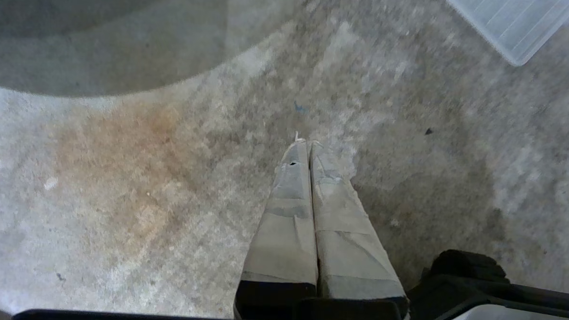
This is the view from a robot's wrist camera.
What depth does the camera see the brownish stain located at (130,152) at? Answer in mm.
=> about 539 mm
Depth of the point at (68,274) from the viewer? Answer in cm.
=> about 54.1 cm
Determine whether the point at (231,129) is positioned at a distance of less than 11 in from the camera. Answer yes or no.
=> no
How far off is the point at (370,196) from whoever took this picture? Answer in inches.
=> about 22.0 in
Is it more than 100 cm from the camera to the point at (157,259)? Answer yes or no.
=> no
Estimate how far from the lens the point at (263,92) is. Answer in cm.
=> about 54.6 cm
